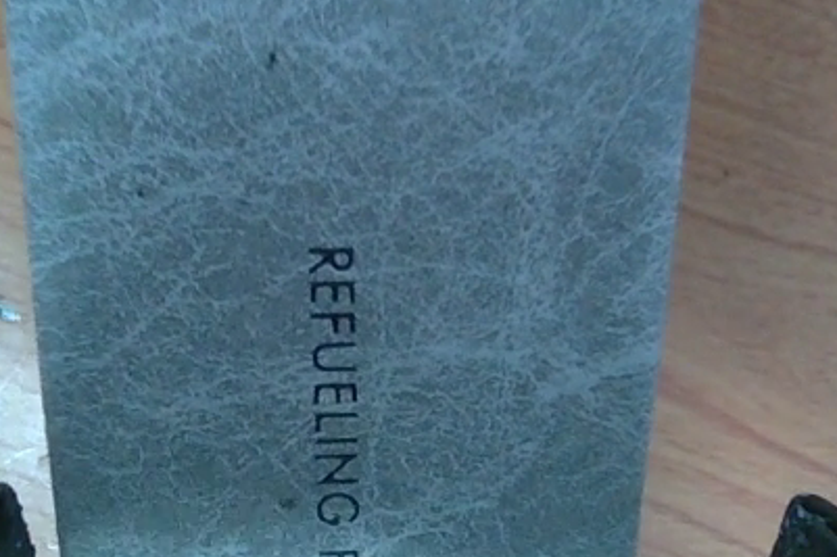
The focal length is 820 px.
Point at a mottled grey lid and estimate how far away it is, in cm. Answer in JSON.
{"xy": [351, 5], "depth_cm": 7.3}
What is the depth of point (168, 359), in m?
0.081
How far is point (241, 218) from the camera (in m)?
0.078
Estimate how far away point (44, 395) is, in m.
0.082
